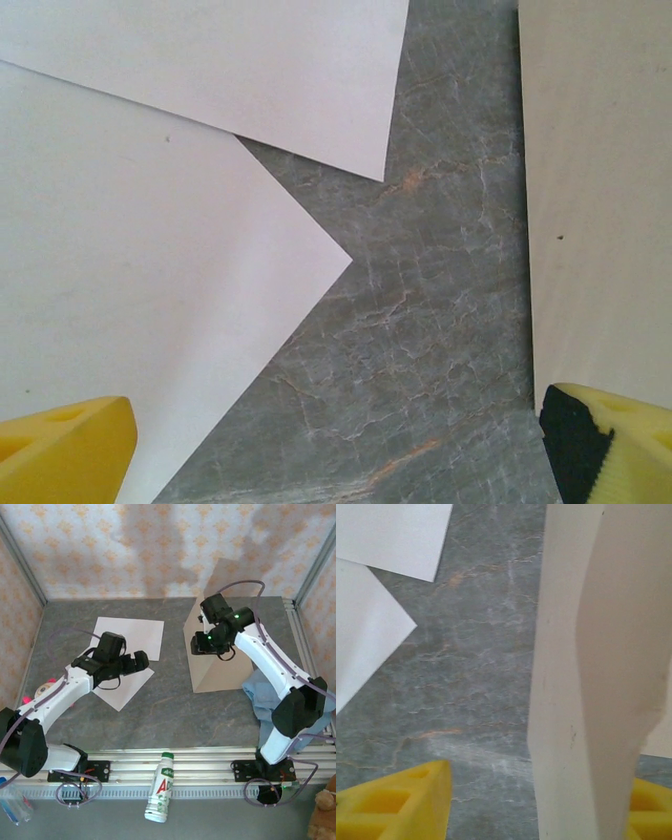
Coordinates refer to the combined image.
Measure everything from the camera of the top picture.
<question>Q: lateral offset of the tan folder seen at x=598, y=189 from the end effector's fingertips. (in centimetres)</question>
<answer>21.7cm to the right, roughly.</answer>
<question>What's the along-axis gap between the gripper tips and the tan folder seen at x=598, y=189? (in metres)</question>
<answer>That'd be 0.262m.</answer>
